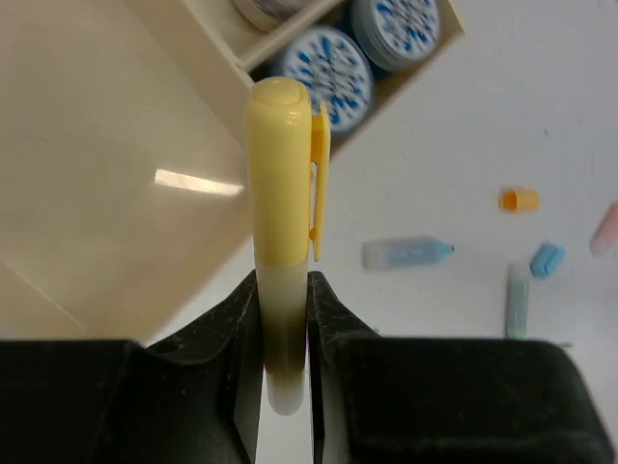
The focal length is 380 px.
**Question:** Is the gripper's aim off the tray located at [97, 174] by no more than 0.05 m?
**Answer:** no

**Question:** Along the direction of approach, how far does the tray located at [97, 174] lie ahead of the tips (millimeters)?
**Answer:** 95 mm ahead.

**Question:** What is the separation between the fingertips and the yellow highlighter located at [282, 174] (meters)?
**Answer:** Approximately 0.075 m.

